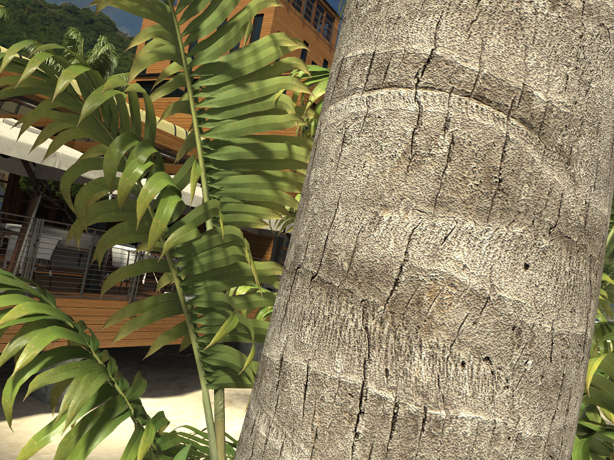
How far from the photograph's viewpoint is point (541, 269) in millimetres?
541

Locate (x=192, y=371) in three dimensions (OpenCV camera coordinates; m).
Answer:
(-2.54, 3.36, 11.80)

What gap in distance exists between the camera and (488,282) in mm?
530

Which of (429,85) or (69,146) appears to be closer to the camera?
(429,85)

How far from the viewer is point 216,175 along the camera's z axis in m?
2.10

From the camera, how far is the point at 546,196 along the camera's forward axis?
0.55 metres

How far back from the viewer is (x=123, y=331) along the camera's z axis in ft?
7.34

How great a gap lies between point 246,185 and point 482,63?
1648 millimetres

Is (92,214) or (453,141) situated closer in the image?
(453,141)

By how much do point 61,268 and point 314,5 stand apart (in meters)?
27.3

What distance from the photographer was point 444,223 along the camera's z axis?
54 cm

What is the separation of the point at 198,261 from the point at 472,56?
5.10 feet

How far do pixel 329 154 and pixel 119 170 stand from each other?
1548 mm

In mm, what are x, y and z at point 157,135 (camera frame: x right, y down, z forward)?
(-3110, -1759, 11095)

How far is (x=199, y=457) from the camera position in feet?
10.7

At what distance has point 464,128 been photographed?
557 mm

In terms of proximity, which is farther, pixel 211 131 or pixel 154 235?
pixel 211 131

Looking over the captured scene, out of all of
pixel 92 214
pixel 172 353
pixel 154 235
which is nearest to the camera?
pixel 154 235

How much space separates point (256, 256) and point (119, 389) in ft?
46.5

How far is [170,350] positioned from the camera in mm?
13580

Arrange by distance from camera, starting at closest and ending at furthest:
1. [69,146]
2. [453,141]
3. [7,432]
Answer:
[453,141] < [7,432] < [69,146]

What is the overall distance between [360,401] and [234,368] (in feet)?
5.10

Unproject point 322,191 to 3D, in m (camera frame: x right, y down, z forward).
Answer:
(0.02, -0.03, 0.64)
